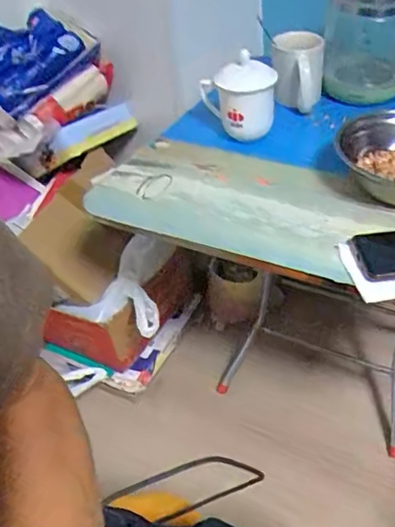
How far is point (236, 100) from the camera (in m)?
0.698
